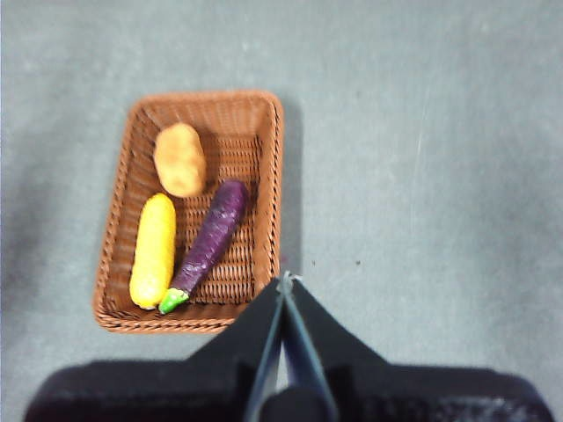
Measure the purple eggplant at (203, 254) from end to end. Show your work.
Physical span ≈ 15.1 cm
Endpoints: (179, 303), (240, 182)
Apparent span = sqrt((240 - 179)^2 + (303 - 182)^2) = 136 px
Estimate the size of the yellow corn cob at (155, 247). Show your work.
Physical span ≈ 13.1 cm
Endpoints: (146, 309), (164, 194)
Apparent span = sqrt((164 - 146)^2 + (309 - 194)^2) = 116 px
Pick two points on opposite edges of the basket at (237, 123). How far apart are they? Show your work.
Physical span ≈ 19.2 cm
Endpoints: (110, 208), (279, 214)
Apparent span = sqrt((279 - 110)^2 + (214 - 208)^2) = 169 px
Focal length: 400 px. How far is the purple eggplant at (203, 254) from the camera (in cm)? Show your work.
Depth = focal length * physical span / apparent span = 400 * 15.1 / 136 = 44.4 cm
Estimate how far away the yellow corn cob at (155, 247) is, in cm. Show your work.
Depth = focal length * physical span / apparent span = 400 * 13.1 / 116 = 45.2 cm
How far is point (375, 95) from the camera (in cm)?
55.5
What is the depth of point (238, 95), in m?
0.489
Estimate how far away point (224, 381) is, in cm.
5.4
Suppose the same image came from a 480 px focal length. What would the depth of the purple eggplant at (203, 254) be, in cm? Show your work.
Depth = focal length * physical span / apparent span = 480 * 15.1 / 136 = 53.3 cm
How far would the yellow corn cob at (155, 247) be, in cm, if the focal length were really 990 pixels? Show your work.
Depth = focal length * physical span / apparent span = 990 * 13.1 / 116 = 111.8 cm
